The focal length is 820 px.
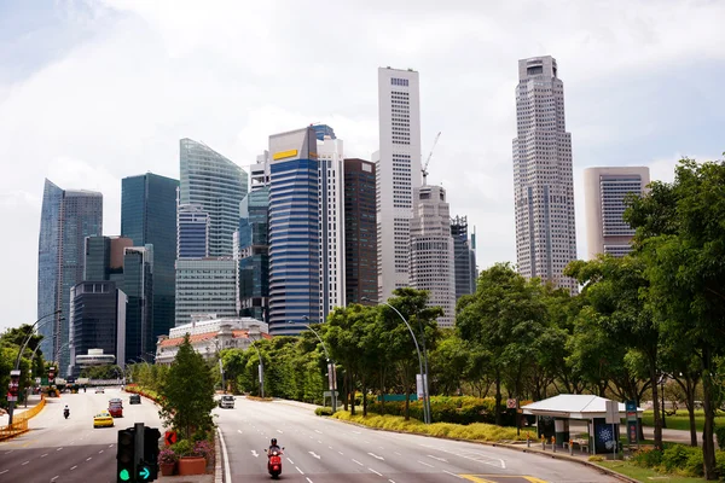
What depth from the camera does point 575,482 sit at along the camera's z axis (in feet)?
108

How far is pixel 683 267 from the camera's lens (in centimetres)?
2592

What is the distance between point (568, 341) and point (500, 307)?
528 cm

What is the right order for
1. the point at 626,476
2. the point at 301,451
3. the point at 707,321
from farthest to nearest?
the point at 301,451 > the point at 626,476 > the point at 707,321

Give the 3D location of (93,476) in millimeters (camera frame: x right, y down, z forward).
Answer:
(-11816, 10329, 36031)

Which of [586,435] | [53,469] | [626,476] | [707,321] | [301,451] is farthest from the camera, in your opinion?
[586,435]

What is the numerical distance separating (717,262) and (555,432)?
24.8 metres

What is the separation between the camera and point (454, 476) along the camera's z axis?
112 ft

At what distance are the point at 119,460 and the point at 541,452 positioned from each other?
35.5 m

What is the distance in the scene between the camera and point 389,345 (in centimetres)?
6512

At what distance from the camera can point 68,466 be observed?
40.8 m

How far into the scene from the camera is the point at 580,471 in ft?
121

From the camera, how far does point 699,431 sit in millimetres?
62969

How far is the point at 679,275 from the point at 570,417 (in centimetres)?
1887

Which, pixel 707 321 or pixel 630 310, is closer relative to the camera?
pixel 707 321

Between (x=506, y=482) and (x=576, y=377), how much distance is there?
30.8 m

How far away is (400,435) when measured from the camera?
200ft

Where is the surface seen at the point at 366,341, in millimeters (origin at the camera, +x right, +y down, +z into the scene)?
(355, 8375, 68875)

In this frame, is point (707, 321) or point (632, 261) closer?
point (707, 321)

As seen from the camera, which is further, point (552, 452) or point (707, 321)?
point (552, 452)

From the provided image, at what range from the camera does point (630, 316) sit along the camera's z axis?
3591cm

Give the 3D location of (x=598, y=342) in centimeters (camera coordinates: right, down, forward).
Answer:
(1288, 550, 4469)

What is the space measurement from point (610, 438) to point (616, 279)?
9.62 meters
